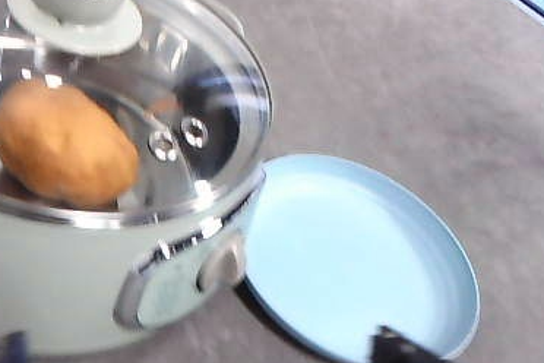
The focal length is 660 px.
Nudging the steamer sideways with fingers on its left side in the camera's view: away from the gripper or toward the gripper? toward the gripper
If you had to nudge the orange-brown potato out of the gripper's reach, which direction, right or left, in the camera frame would you nudge it? left
